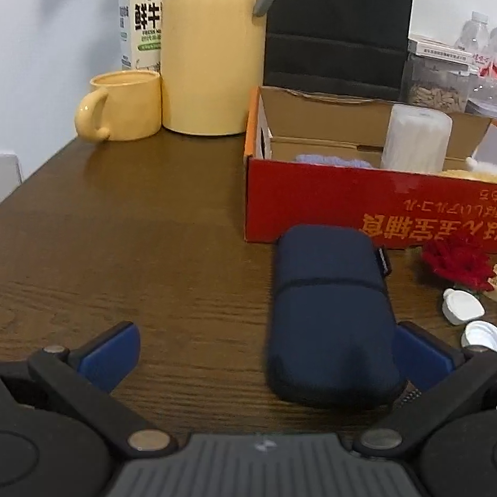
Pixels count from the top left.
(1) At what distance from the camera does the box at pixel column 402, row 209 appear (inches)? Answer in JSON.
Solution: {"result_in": 11.1}
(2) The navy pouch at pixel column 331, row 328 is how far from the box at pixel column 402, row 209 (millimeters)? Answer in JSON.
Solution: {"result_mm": 125}
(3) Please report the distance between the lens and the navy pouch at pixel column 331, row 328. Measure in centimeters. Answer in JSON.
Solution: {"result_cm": 20.0}
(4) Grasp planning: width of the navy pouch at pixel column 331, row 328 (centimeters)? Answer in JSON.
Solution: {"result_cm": 6.9}
